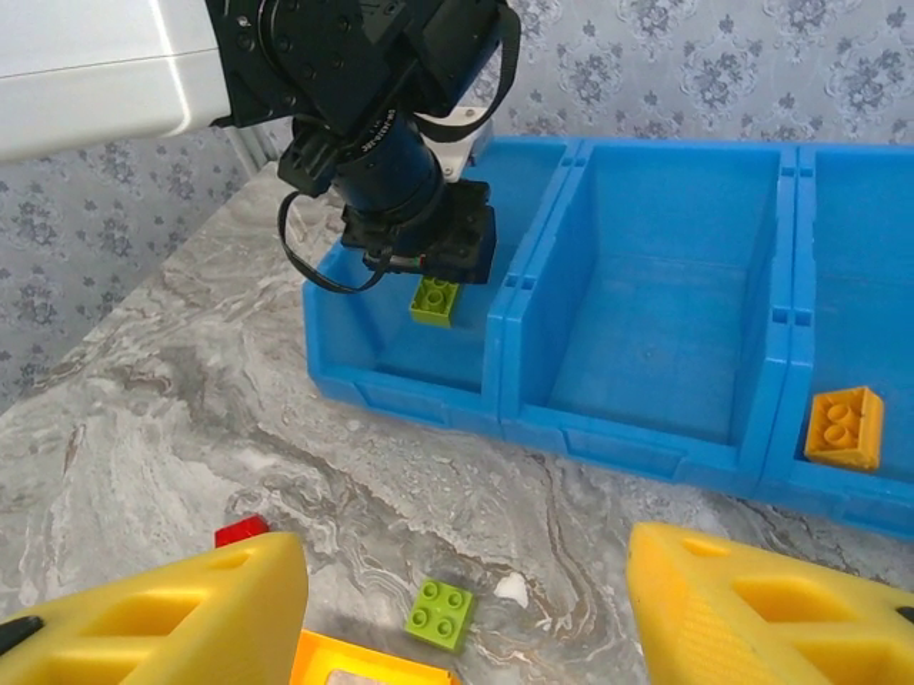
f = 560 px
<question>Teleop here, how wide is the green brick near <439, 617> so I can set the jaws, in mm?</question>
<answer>34 mm</answer>
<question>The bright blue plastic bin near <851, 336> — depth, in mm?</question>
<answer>404 mm</answer>
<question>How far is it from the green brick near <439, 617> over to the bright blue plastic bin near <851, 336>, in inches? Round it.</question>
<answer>14 in</answer>
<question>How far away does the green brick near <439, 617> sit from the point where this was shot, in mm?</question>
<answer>320 mm</answer>
